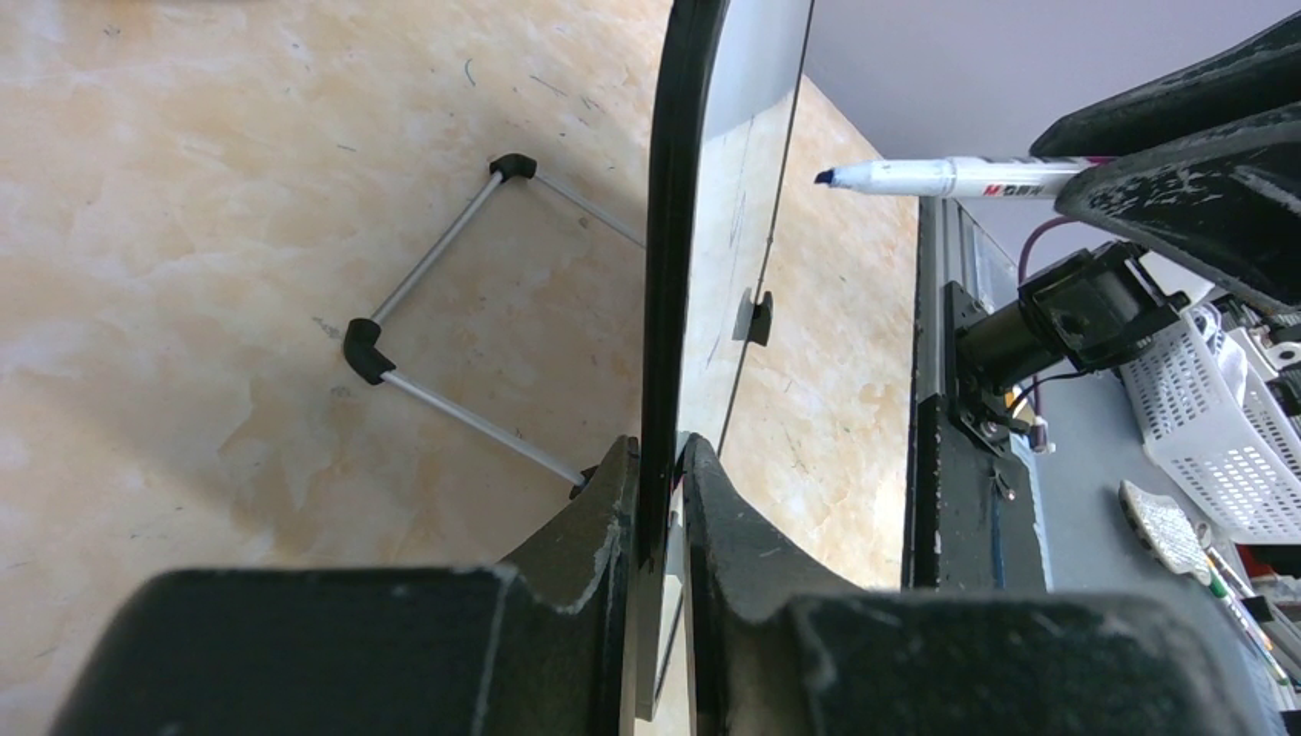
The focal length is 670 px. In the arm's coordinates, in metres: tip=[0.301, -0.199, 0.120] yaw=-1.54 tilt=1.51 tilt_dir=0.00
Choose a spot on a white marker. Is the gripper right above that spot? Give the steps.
White marker: at (964, 175)
Spot straight below the gripper: (484, 587)
Offset right in the picture ≈ 0.043 m
Offset up in the picture ≈ 0.058 m
Picture right, in the arm's axes = (cos(yaw), sin(yaw)) = (cos(-1.54), sin(-1.54)) = (0.031, -1.000)
Picture up, in the arm's axes = (-sin(yaw), cos(yaw)) = (1.000, 0.031)
Move = offset right · picture right + offset up · picture up = 0.043 · (0.031, -1.000) + 0.058 · (1.000, 0.031) = (0.059, -0.041) m
Goal = tip + move = (0.301, -0.199) + (0.059, -0.041) = (0.360, -0.240) m
Length of the move = √(0.059² + (-0.041)²) = 0.072 m
Lined up (within 0.02 m)? 0.072 ≥ 0.02, so no
